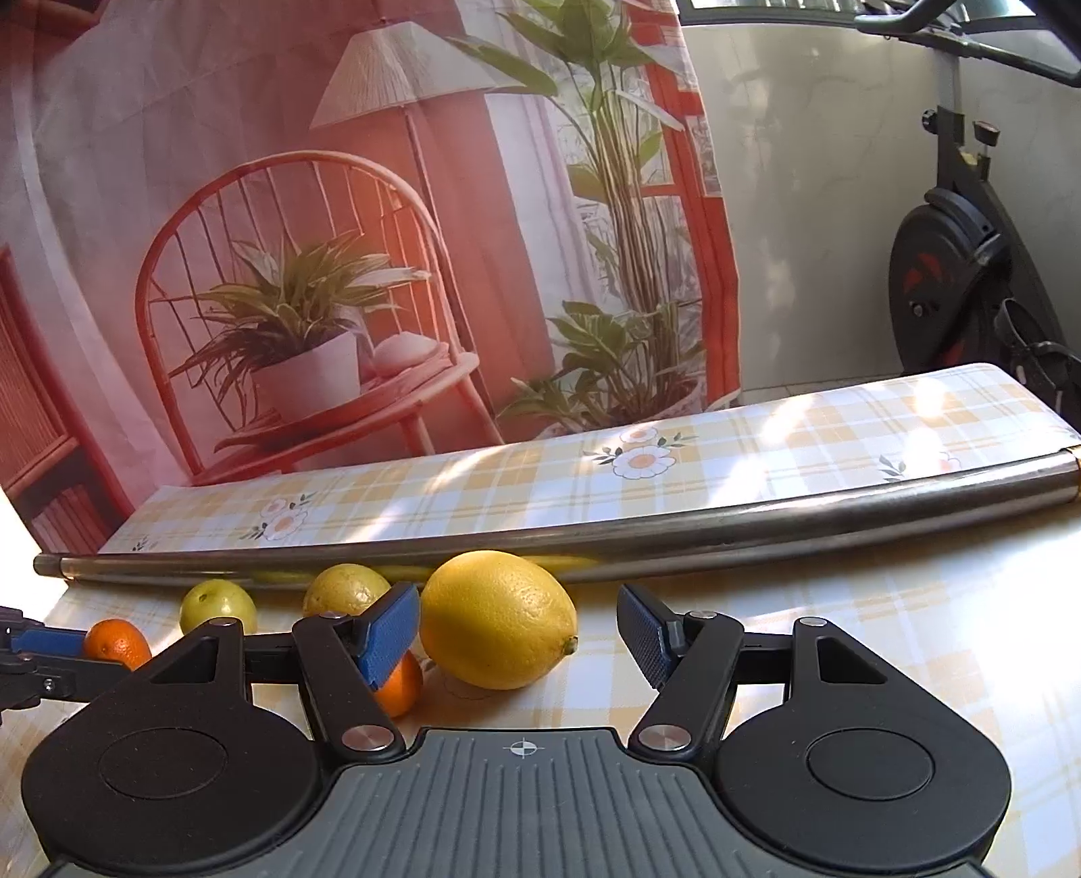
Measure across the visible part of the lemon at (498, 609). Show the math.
Real span ≈ 5.3 cm
Endpoints: (498, 552), (498, 689)
Apparent span = 689 - 552 = 137 px
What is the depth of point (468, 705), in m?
0.192
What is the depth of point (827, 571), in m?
0.189
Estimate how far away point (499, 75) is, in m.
0.508
